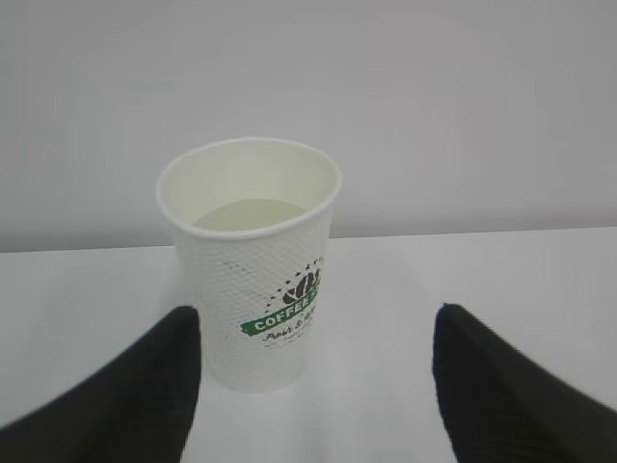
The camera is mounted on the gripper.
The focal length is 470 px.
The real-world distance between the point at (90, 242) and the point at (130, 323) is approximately 124 millimetres.
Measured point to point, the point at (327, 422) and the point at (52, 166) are 265 millimetres apart.
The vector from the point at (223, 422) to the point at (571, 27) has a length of 330 millimetres.
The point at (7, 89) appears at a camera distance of 313 millimetres.
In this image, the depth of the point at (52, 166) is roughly 350 millimetres.
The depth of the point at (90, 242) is 392 millimetres.
